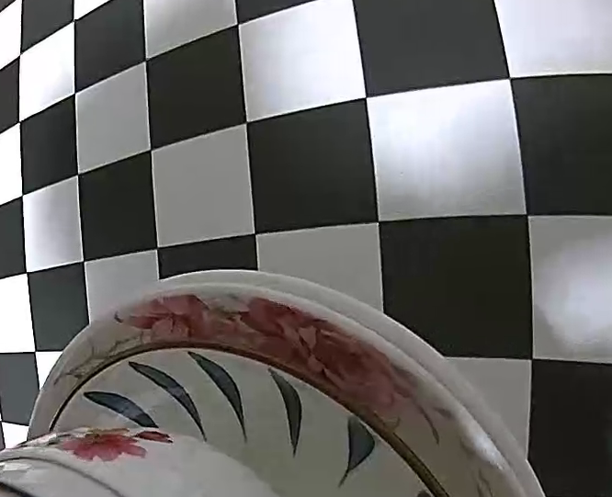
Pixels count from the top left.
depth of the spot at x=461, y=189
5.8 inches or so.
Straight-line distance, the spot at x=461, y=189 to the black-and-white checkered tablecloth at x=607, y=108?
My estimate is 1.8 inches.
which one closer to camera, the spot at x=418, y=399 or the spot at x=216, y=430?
The spot at x=418, y=399 is nearer.
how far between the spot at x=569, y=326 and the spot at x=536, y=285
Around 0.5 inches, point to point.
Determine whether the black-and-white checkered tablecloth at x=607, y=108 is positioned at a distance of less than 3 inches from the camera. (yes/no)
no
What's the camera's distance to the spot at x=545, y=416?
Estimated at 5.3 inches.
